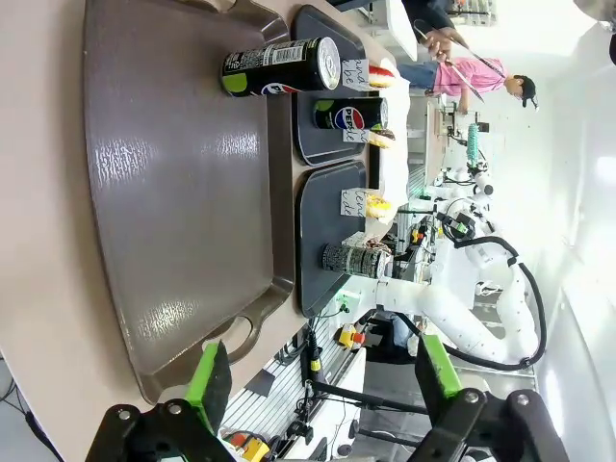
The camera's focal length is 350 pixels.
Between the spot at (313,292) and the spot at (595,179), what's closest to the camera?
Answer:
The spot at (313,292)
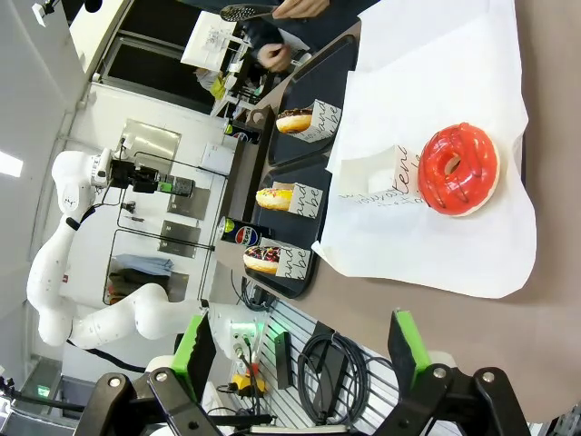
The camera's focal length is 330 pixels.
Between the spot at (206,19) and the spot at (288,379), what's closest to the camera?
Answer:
The spot at (288,379)
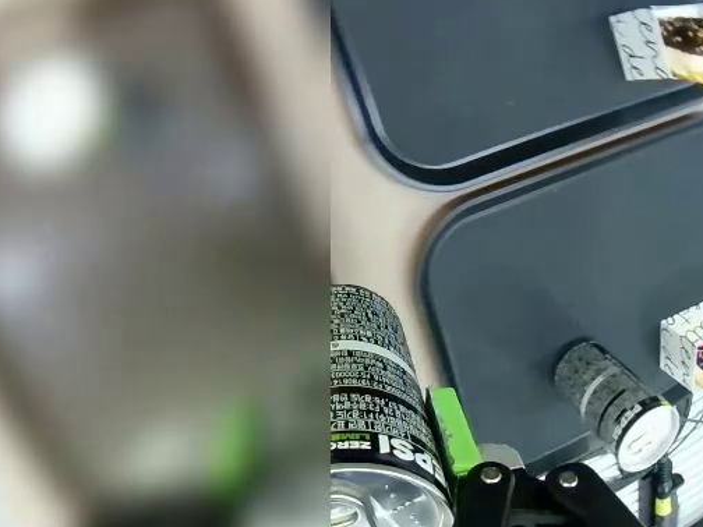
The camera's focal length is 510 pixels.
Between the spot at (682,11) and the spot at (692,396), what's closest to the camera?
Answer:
The spot at (682,11)
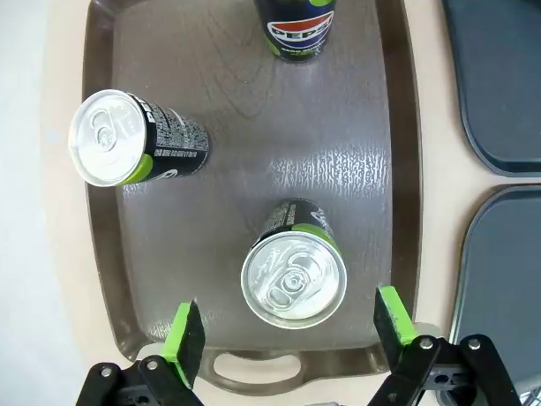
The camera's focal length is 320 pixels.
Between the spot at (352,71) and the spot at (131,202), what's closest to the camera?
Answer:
The spot at (352,71)
